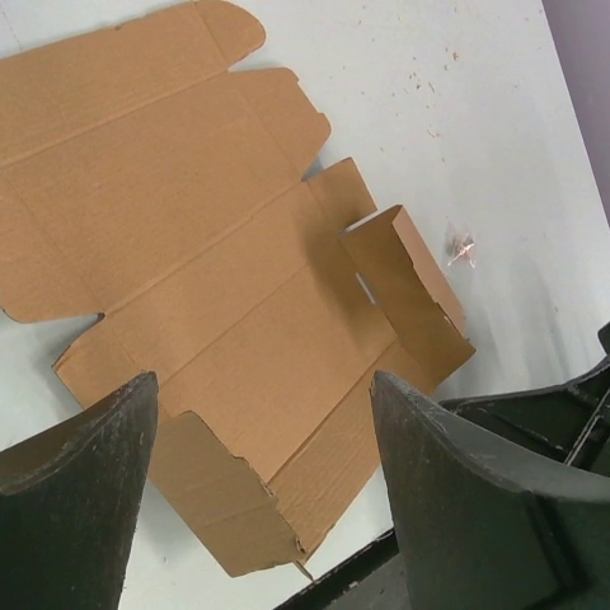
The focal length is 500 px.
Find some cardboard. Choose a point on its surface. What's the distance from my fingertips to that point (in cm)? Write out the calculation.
Where the fingertips would meet: pixel (254, 373), depth ≈ 14.9 cm
Cardboard: pixel (146, 203), depth ≈ 28.6 cm
Ahead = object depth - fingertip depth = 28.6 - 14.9 = 13.7 cm
Right of the fingertips ≈ -6.4 cm
Down from the fingertips ≈ -8.2 cm
Straight-line distance = √(ahead² + right² + down²) = √(13.7² + (-6.4)² + (-8.2)²) = 17.2 cm
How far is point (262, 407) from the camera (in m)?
0.30
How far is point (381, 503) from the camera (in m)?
0.34
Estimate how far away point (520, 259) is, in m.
0.50
